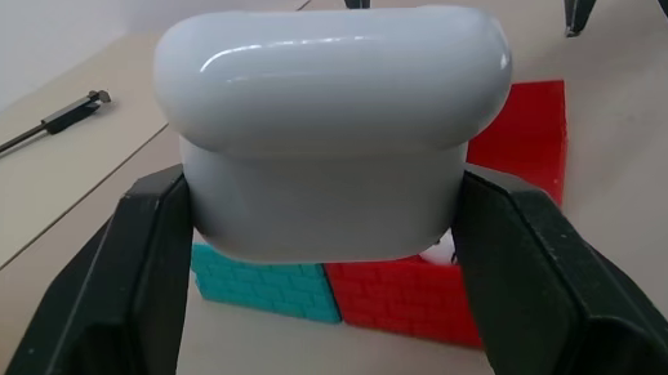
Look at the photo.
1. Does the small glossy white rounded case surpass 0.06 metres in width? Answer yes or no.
No
